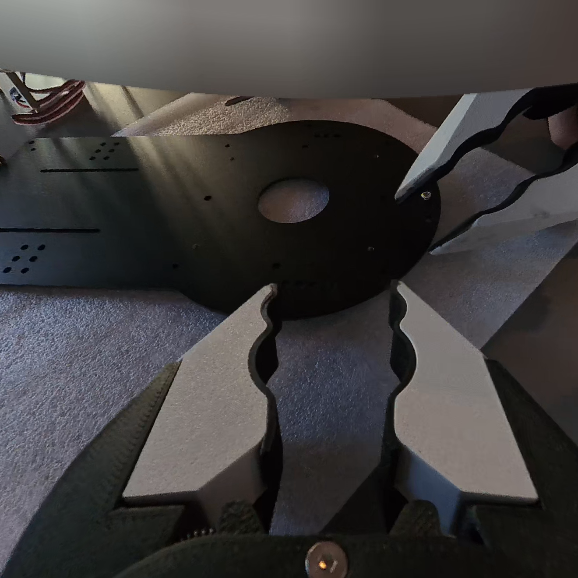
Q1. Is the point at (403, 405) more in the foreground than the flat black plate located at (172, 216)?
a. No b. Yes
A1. b

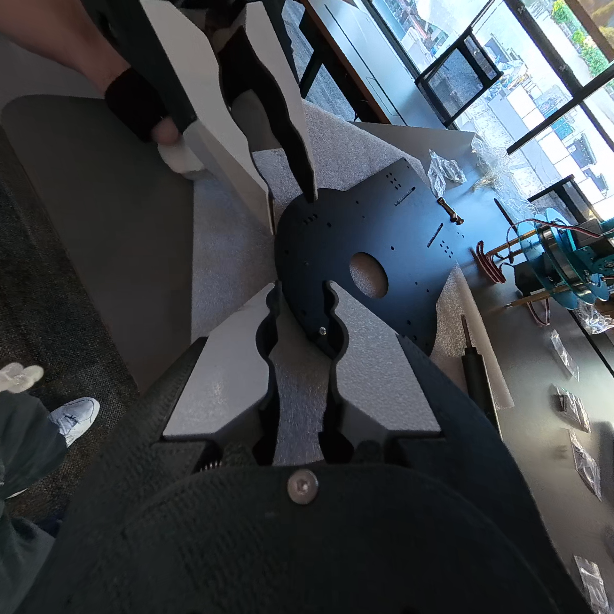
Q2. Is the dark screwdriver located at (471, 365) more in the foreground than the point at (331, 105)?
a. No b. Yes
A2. b

